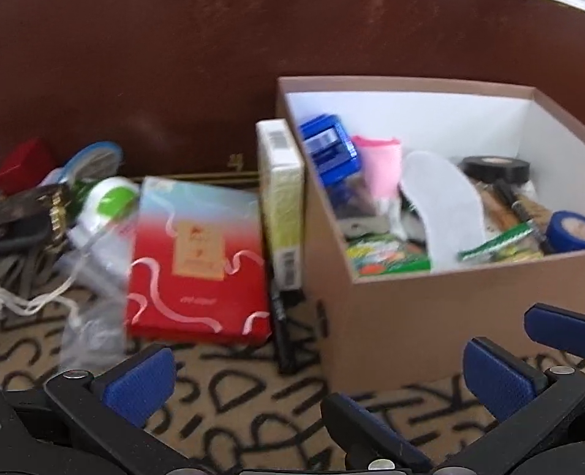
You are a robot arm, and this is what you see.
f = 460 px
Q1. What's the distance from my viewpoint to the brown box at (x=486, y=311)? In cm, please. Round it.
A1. Approximately 25 cm.

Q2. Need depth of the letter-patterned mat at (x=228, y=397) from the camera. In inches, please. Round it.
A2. Approximately 11 in.

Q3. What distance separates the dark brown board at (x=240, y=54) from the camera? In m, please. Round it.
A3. Approximately 0.40 m.

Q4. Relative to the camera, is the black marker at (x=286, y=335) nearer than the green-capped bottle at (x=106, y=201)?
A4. Yes.

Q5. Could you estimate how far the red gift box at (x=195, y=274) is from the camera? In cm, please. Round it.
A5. Approximately 32 cm.

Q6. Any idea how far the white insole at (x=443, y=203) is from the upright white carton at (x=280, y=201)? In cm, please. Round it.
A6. Approximately 16 cm.

